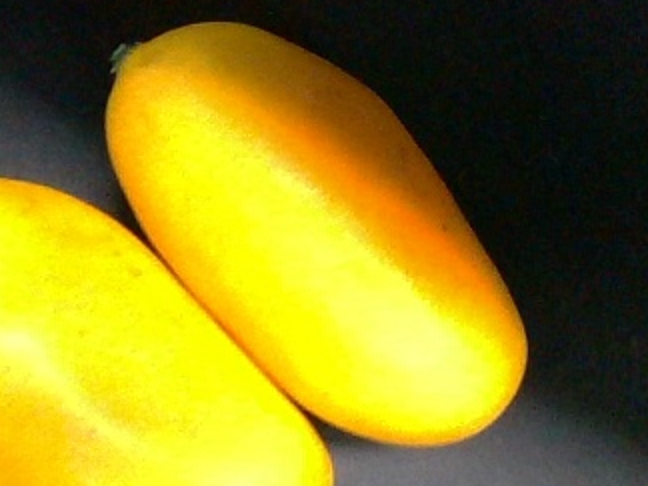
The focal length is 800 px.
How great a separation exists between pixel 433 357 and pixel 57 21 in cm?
12.8

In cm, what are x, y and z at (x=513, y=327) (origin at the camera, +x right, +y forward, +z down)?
(3.9, 16.9, 1.8)

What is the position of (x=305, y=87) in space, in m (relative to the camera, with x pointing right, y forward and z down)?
(-0.004, 0.165, -0.031)

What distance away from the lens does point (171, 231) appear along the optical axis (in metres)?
0.161

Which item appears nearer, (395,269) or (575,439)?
(395,269)

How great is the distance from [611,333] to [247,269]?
113 millimetres

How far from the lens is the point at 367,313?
0.504 feet

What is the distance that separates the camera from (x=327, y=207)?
155 mm

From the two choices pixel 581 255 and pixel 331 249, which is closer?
pixel 331 249

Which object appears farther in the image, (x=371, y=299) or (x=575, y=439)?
(x=575, y=439)

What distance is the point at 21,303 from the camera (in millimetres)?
143

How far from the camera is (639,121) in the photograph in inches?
8.75

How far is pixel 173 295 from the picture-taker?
0.161 meters

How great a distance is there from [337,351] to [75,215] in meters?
0.061

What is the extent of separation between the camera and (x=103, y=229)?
16.4 centimetres

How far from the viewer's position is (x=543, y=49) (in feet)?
0.719

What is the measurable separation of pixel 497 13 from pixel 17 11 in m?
0.123

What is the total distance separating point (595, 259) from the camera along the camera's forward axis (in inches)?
8.64

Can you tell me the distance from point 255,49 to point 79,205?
0.160 feet

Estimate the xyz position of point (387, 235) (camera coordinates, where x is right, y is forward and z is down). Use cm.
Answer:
(1.2, 15.7, -0.1)

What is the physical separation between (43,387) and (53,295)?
0.018m
